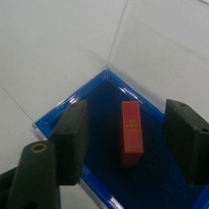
How much distance separates the camera from the red block near 131,147 (millimetres)? Tell me briefly. It's roughly 104 mm from the lens.
distance camera point 175,198
Measure in millimetres. Tell me briefly. Depth: 127 mm.
Measure how much further back point 42,82 is relative to point 59,137. Measure in millimetres. Tell me briefly. Roughly 127 mm.
So how far is point 62,62 from the red block near 131,147 (millimetres)? Tell me briefly. Around 142 mm.
